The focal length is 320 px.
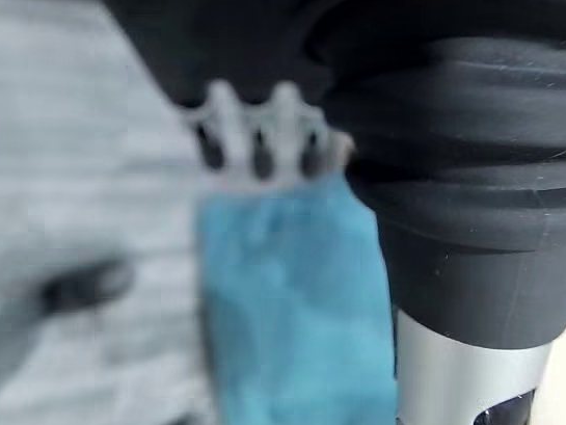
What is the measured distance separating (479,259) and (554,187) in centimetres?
2.2

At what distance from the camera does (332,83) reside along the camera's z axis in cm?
8.8

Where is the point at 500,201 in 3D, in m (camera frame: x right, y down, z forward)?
(0.047, -0.002, 0.068)

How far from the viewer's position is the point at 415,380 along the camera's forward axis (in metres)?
0.105

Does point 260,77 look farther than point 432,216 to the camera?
Yes

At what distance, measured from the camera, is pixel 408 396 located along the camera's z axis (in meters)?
0.110

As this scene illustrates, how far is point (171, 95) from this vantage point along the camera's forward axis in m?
0.110

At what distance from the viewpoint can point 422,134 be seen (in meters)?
0.068

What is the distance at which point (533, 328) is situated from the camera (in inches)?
3.25

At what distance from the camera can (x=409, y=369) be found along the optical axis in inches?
4.20

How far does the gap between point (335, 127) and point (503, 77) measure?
39 millimetres

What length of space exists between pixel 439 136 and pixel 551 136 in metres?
0.021

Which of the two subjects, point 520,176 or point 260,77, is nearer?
point 520,176

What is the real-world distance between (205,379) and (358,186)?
21.58 inches

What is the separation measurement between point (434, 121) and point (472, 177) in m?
0.016

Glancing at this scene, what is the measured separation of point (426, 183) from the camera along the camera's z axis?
75 millimetres

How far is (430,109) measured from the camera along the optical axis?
0.212 ft

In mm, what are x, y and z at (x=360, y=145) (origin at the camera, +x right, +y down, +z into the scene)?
(21, -17, 86)

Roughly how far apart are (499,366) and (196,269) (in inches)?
20.11

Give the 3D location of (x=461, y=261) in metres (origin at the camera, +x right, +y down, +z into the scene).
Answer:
(0.046, 0.013, 0.081)

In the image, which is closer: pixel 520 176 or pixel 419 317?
pixel 520 176

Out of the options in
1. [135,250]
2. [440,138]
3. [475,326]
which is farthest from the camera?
[135,250]

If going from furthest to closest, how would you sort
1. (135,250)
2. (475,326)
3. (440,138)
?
(135,250) → (475,326) → (440,138)
